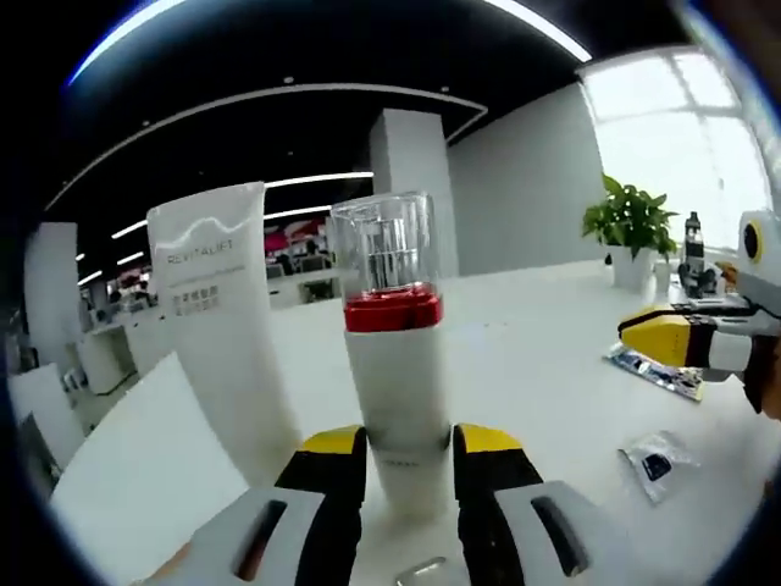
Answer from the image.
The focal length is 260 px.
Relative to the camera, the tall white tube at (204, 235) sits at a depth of 8.0cm.
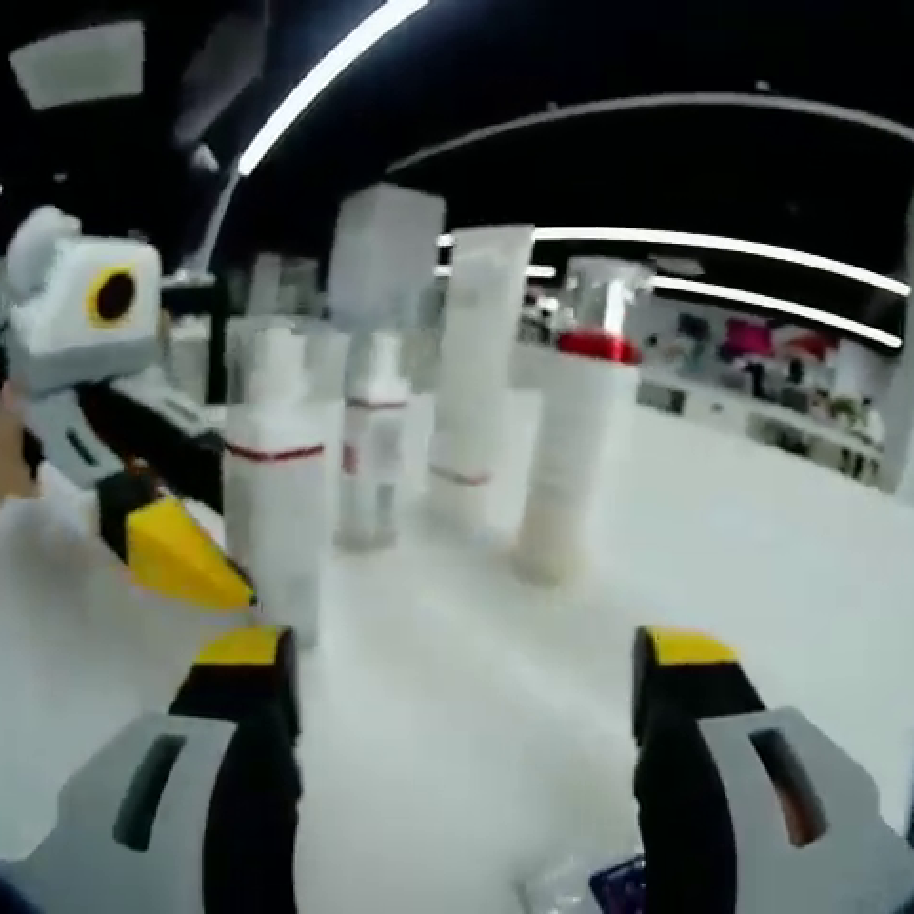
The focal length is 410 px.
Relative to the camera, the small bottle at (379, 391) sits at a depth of 19.1cm.
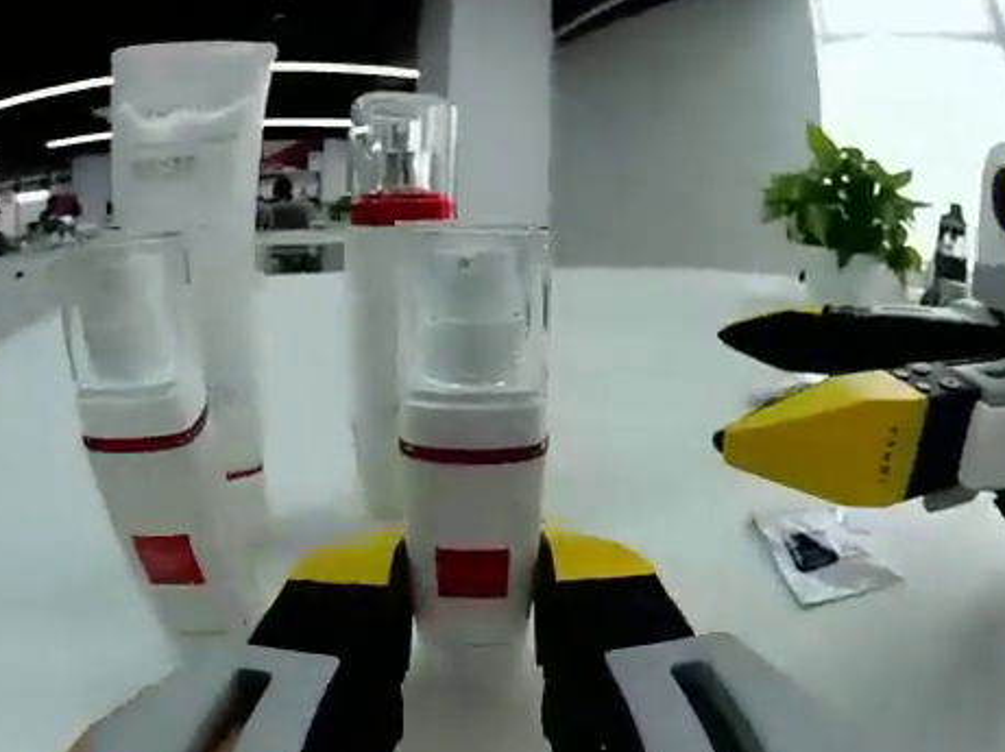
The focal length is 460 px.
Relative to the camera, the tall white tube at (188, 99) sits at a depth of 11.9cm.
